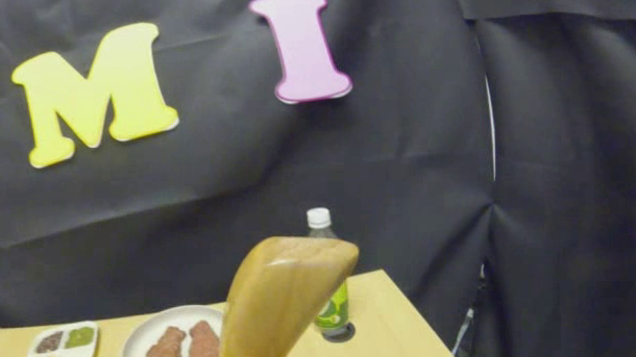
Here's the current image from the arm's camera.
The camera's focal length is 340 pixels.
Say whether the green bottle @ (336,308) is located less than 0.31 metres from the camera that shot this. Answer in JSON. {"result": false}
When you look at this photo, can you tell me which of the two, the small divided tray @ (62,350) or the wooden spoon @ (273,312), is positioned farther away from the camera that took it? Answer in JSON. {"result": "small divided tray"}
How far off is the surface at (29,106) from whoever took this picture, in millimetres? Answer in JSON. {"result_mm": 512}
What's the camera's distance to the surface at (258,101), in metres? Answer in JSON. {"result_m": 0.677}
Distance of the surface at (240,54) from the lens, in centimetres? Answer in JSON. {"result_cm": 65.7}
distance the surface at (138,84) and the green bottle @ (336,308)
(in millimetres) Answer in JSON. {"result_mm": 618}
